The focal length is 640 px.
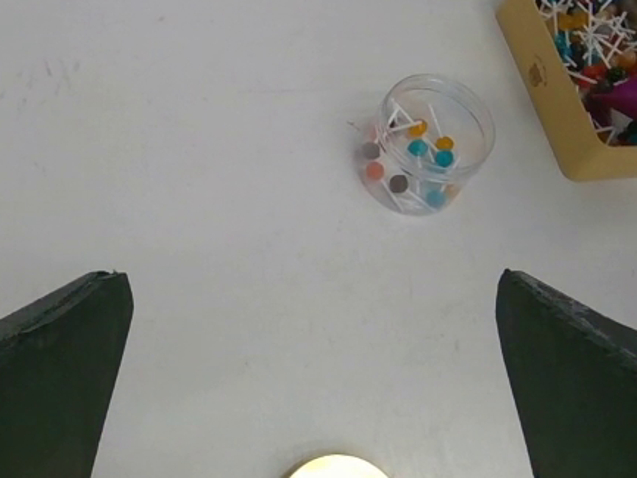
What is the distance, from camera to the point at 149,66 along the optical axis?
48.6 centimetres

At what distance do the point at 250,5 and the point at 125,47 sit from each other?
11.4cm

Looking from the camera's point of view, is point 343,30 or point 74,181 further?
point 343,30

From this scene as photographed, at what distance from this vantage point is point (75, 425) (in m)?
0.119

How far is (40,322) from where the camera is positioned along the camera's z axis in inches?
4.21

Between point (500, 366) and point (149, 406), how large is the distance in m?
0.229

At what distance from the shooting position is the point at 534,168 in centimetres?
51.4

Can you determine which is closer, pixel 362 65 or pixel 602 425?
pixel 602 425

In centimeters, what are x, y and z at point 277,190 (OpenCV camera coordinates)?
(-3.0, -3.5, 46.0)

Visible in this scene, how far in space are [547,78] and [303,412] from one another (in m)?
0.336

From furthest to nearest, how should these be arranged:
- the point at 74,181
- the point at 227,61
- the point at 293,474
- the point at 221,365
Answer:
the point at 227,61
the point at 74,181
the point at 221,365
the point at 293,474

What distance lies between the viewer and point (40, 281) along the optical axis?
40.0 centimetres

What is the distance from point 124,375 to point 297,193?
171mm

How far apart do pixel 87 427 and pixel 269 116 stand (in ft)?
1.261

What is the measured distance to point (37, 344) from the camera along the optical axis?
0.337 ft

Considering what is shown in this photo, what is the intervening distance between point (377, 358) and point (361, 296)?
4.3 cm

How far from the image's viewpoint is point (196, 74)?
0.492 meters

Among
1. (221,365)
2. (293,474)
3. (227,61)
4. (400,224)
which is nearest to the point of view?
(293,474)

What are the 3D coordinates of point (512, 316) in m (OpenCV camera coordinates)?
(0.041, 0.016, 0.136)

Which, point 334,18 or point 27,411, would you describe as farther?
point 334,18

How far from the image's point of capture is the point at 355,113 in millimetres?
503

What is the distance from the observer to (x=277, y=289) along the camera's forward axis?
42.8cm

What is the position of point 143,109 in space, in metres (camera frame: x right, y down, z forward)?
(-0.130, -0.096, 0.468)
